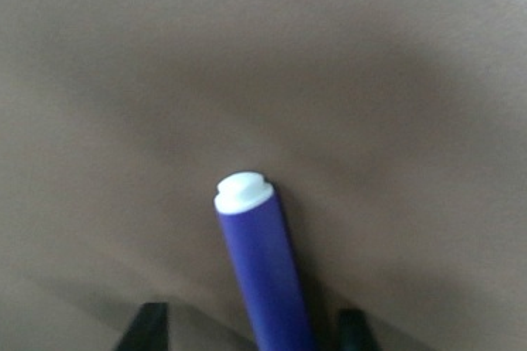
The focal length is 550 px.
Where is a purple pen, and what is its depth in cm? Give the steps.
Location: (270, 313)
Endpoints: (252, 326), (308, 310)
Span in the image = sqrt((308 - 252)^2 + (326 - 310)^2) = 58 px
Real span ≈ 1.5 cm
Distance = focal length * real span / span in the image = 550 * 1.5 / 58 = 14.2 cm
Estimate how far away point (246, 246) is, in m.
0.14
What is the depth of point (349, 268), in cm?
14.5
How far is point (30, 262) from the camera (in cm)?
15.9
